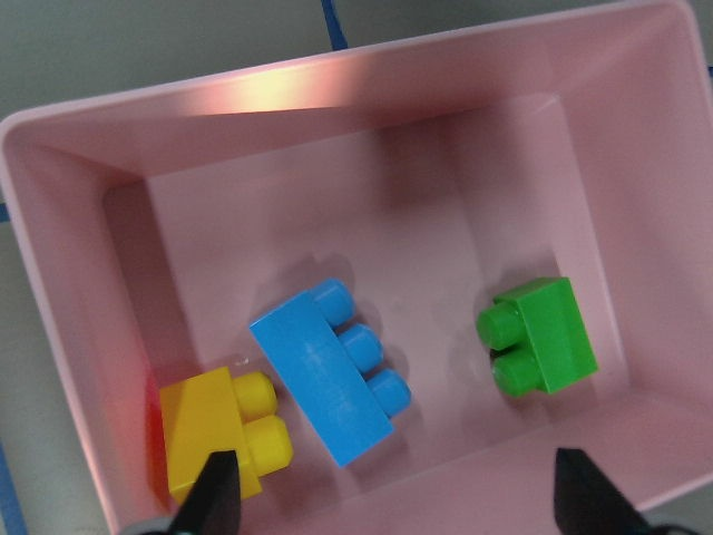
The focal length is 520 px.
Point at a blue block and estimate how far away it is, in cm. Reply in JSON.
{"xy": [320, 365], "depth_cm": 28.3}
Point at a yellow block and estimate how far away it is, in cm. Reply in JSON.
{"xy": [214, 411], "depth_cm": 27.9}
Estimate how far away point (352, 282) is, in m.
0.322
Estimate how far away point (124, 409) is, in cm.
23.2
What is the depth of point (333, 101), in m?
0.263
